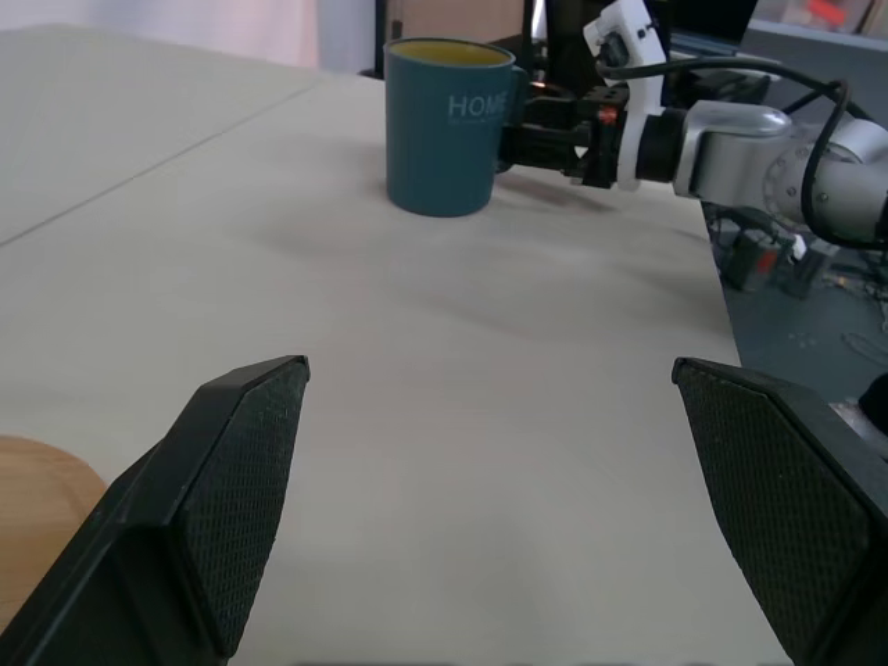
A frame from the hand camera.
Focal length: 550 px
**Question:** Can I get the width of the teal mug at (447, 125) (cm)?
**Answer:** 7.3 centimetres

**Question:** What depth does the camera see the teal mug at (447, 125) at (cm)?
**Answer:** 32.2 centimetres

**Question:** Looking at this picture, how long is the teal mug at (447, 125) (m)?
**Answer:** 0.120 metres

